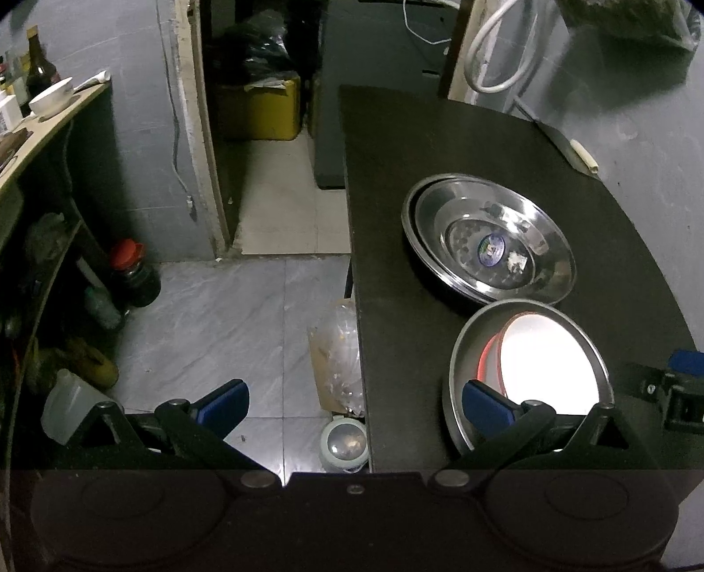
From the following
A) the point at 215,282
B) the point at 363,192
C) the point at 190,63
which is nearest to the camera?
the point at 363,192

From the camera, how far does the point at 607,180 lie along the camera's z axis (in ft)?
1.479

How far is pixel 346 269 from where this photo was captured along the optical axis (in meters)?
1.224

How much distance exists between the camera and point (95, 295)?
0.843 m

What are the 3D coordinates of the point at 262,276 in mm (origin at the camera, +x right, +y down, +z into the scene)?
(-320, -35, 1158)

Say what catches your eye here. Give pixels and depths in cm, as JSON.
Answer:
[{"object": "white bowl", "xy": [547, 357], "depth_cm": 16.4}]

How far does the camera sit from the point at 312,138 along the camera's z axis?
1553 mm

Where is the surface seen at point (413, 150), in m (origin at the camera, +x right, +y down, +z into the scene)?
(0.077, -0.172, 0.390)

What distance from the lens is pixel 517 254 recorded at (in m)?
0.287

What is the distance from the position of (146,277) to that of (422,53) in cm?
123.7

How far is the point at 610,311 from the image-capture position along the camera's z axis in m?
0.278

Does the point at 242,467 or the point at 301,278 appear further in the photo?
the point at 301,278

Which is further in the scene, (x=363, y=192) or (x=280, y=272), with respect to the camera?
(x=280, y=272)

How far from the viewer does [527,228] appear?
29.7 cm

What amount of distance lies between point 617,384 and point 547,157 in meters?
0.402

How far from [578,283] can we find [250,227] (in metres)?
1.210

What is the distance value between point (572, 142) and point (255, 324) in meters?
1.013

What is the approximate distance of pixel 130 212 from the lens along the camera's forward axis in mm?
922
